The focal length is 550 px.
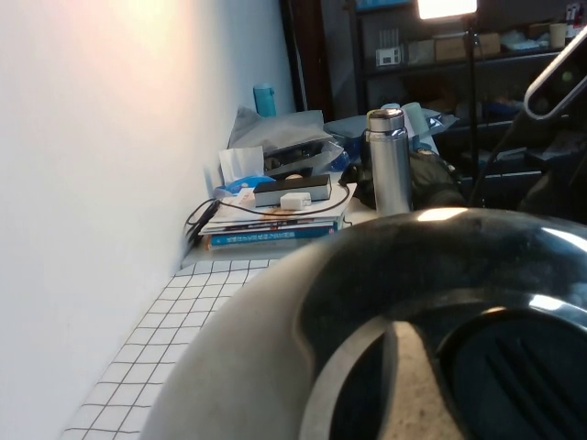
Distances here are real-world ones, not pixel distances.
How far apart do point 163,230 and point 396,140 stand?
1.728 feet

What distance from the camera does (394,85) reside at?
3758 mm

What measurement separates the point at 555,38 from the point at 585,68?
349.3cm

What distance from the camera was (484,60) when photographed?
3.56 metres

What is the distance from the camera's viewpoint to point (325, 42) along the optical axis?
12.678 feet

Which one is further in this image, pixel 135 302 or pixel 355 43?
pixel 355 43

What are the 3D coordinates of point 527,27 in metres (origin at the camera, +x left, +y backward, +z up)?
(-1.464, -3.444, 1.234)

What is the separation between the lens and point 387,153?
115.2 cm

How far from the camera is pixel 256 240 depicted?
1274 millimetres

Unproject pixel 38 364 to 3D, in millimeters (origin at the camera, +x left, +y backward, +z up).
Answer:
(322, -715, -175)

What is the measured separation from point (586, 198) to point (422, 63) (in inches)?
140.01

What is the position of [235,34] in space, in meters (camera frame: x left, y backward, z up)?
(0.209, -2.118, 0.737)

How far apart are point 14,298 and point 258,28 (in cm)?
220.1

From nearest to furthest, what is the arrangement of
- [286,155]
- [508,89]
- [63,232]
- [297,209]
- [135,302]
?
[63,232] → [135,302] → [297,209] → [286,155] → [508,89]

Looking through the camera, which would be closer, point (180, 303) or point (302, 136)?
point (180, 303)

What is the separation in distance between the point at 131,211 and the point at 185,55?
0.62 meters

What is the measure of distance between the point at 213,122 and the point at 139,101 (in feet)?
1.82

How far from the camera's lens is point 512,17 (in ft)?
11.37

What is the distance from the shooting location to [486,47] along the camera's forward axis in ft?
11.64

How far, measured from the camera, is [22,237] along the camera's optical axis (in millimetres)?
718

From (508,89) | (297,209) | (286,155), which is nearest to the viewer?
(297,209)

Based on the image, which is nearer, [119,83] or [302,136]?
[119,83]

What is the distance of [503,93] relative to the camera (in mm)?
3634
